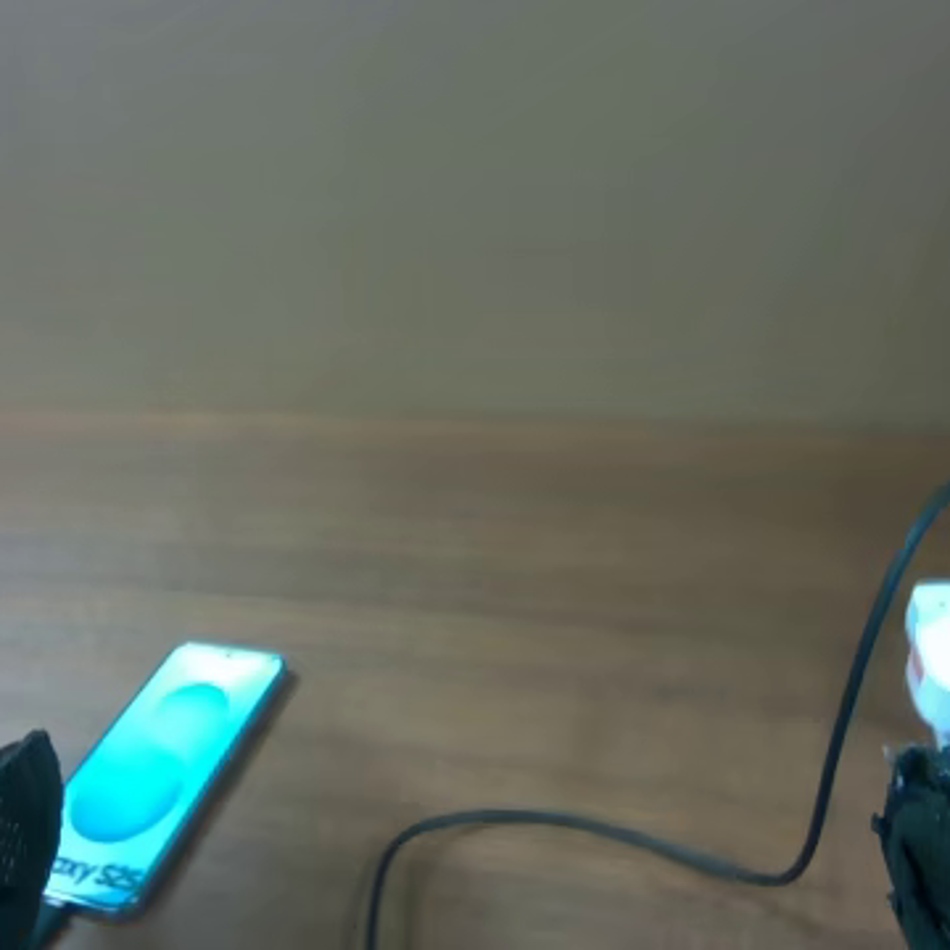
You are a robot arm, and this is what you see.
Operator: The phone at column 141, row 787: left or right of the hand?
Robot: For the phone at column 141, row 787, it's left.
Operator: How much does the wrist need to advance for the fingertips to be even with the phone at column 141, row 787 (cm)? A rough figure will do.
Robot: Close to 22 centimetres.
